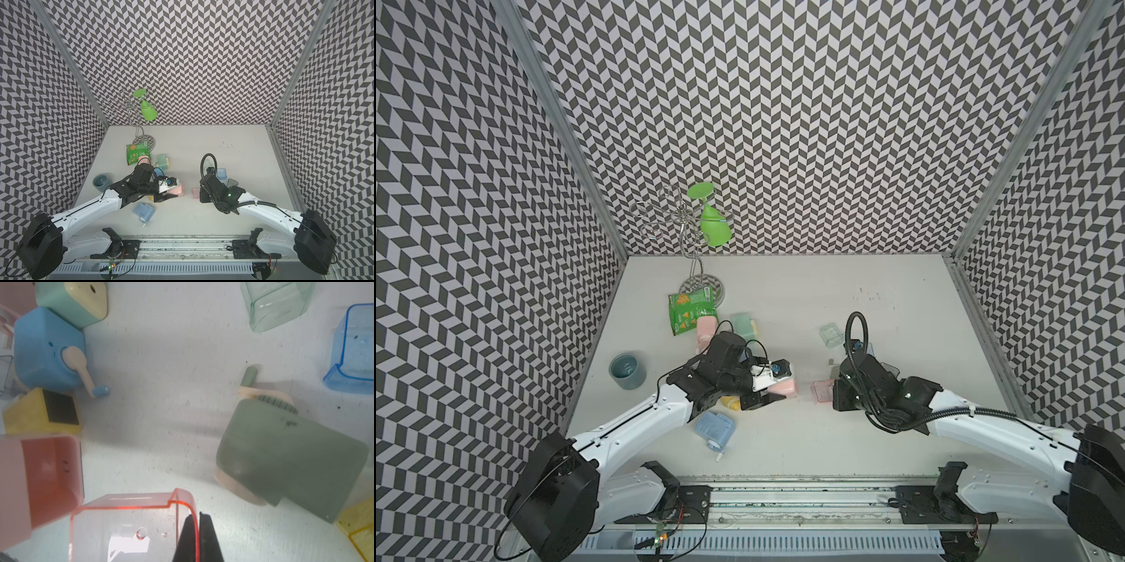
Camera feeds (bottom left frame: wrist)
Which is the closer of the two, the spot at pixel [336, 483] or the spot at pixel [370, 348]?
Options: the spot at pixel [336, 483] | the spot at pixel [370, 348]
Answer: the spot at pixel [336, 483]
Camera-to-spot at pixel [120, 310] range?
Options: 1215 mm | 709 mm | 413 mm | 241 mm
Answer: 241 mm
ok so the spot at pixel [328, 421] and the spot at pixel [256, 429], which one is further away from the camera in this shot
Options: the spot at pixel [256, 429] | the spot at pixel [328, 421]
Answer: the spot at pixel [328, 421]
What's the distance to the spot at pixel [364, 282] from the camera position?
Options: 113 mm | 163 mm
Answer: 163 mm
